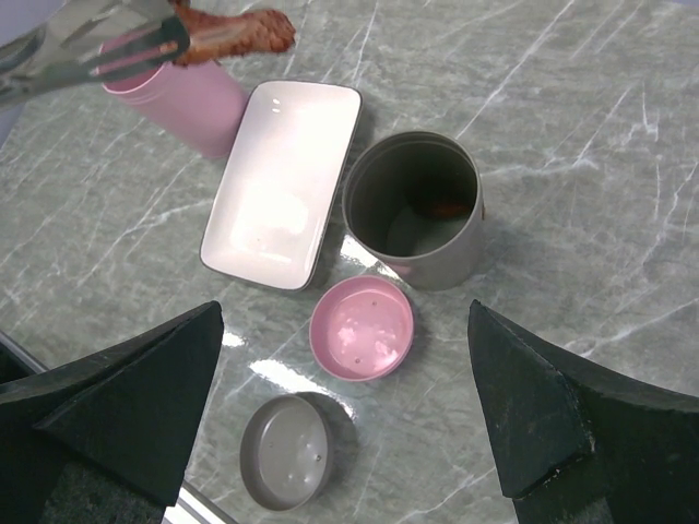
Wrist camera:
camera to the pink cup distance pls around 48.2 cm
From this photo, how wide is the pink lid at <363, 326>? around 11.0 cm
What's the real length of the white plate, longest dimension? around 25.1 cm
how far is the grey lid at <287, 441> from the white plate at <268, 221> in real life around 25.3 cm
